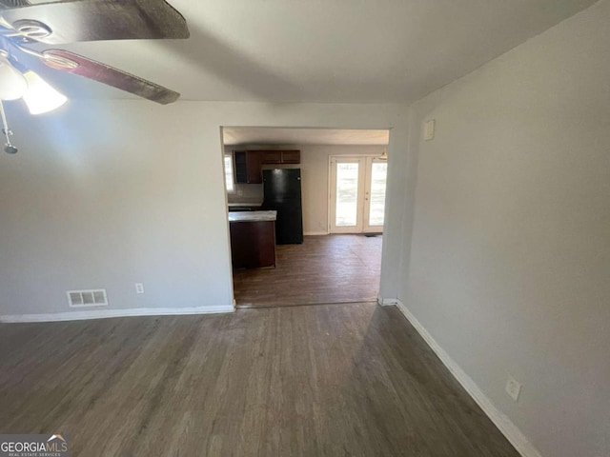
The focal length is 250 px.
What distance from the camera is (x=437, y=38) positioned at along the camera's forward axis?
1.21 metres

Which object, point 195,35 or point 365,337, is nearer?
point 195,35

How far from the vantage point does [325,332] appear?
2324mm

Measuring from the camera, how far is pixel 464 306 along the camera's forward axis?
174 cm

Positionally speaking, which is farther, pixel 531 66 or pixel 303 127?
pixel 303 127

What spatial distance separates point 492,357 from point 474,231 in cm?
79

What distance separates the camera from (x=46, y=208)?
2.28 m

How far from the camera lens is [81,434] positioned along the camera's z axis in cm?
141

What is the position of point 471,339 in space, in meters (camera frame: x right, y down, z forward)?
(1.14, 0.76, 1.68)

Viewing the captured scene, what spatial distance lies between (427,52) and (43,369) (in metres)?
3.42

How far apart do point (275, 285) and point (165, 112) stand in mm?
2315

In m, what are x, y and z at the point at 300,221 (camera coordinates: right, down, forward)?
(-0.09, -0.16, 5.39)

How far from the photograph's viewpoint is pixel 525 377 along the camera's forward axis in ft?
4.27

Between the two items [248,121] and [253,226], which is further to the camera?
[253,226]

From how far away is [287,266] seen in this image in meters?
4.08

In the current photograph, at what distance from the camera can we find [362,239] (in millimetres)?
5652

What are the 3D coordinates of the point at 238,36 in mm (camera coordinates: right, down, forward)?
(-324, -938, 1197)

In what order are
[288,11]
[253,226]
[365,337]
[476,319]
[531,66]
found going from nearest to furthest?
[288,11], [531,66], [476,319], [365,337], [253,226]

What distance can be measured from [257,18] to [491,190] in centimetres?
155

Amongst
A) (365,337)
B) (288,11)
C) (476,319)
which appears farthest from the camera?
(365,337)

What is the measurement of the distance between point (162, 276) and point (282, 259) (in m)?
2.16

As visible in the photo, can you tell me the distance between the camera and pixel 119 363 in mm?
1957

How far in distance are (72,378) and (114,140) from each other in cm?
195
